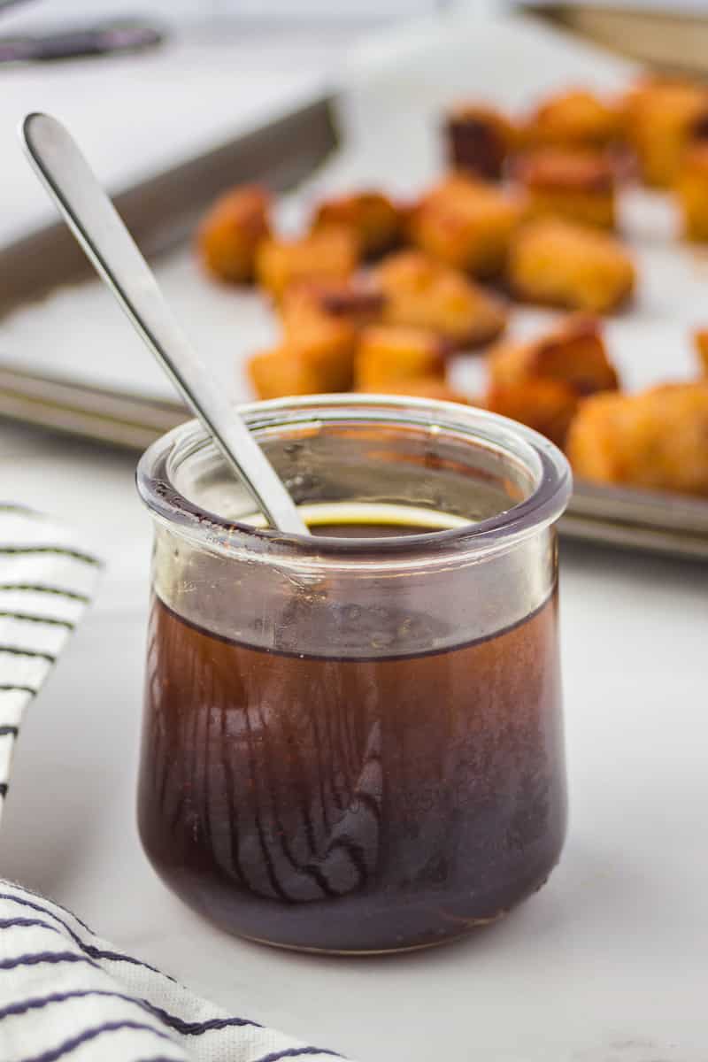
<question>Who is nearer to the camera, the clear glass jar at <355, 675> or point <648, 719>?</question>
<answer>the clear glass jar at <355, 675></answer>
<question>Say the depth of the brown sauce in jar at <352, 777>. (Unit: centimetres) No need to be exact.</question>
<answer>~38 cm</answer>
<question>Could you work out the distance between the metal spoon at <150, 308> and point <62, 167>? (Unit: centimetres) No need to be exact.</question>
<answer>~3 cm</answer>
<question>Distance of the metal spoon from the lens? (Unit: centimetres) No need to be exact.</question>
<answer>~40 cm</answer>
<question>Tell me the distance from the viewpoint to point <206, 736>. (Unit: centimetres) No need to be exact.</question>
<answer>~39 cm</answer>
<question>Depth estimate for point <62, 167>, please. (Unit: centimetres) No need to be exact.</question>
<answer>~39 cm</answer>
